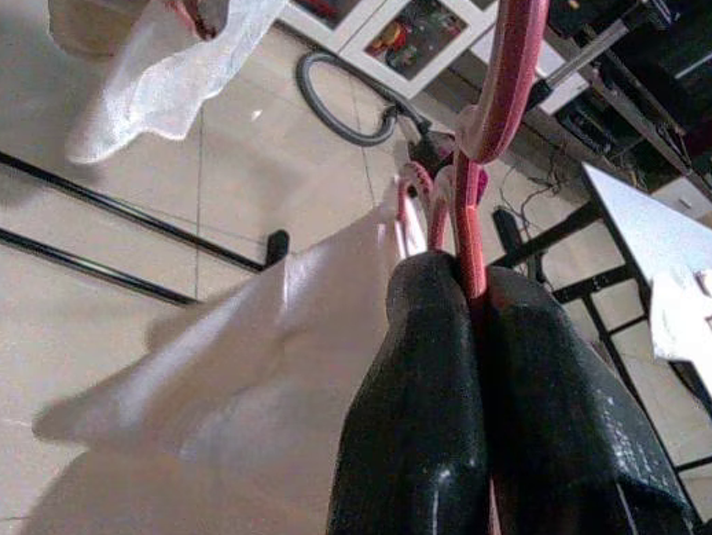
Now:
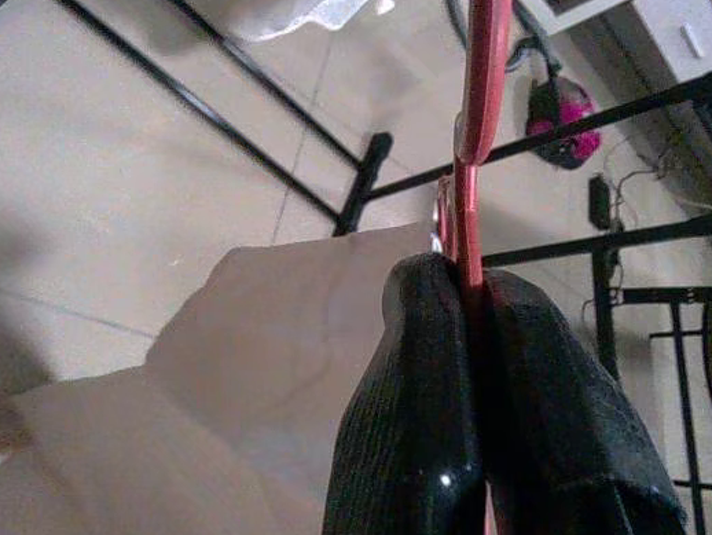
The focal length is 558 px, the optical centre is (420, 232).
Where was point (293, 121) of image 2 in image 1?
[183, 248]
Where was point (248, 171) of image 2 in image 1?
[148, 309]
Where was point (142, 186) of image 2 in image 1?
[37, 359]
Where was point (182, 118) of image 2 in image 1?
[64, 280]
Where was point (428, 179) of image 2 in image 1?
hidden
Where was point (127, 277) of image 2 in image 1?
[42, 458]
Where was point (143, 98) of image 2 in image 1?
[17, 272]
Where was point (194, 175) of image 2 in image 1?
[92, 331]
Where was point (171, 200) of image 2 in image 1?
[73, 363]
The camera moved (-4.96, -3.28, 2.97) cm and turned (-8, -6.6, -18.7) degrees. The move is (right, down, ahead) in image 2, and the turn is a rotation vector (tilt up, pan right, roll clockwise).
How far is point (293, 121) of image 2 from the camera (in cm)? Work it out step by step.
Same point in image 1: (183, 248)
Lens distortion: small
Without the rotation = (183, 248) rotated by (8, 6.6, 18.7) degrees = (271, 107)
Disparity in x = 271 − 293 = -22 px
Pixels from centre = 271 − 420 = -149 px
Depth = (focal length × move right − pixels from centre × move ahead) / disparity = (558 × (-4.96) − (-149) × 2.97) / (-22) = (-2767.68 − (-442.53)) / (-22) = -2325.15 / (-22) = 105.7 cm
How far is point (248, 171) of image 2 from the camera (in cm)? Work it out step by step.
Same point in image 1: (148, 309)
Lens distortion: small
Without the rotation = (148, 309) rotated by (8, 6.6, 18.7) degrees = (225, 153)
Disparity in x = 225 − 248 = -23 px
Pixels from centre = 225 − 420 = -195 px
Depth = (focal length × move right − pixels from centre × move ahead) / disparity = (558 × (-4.96) − (-195) × 2.97) / (-23) = (-2767.68 − (-579.15)) / (-23) = -2188.53 / (-23) = 95.2 cm
